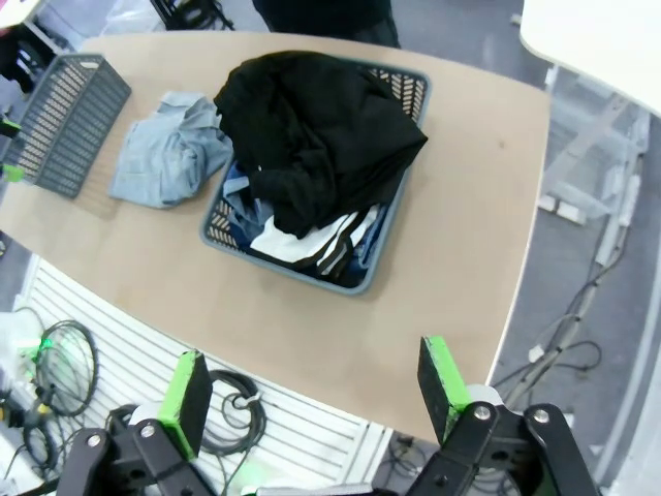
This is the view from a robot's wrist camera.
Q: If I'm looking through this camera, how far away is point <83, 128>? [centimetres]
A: 61.4cm
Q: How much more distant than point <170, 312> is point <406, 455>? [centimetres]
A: 62.9cm
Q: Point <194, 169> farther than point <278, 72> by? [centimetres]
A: 16.3cm
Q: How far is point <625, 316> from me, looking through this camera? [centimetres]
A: 119.4cm
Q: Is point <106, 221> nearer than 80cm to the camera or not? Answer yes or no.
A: yes
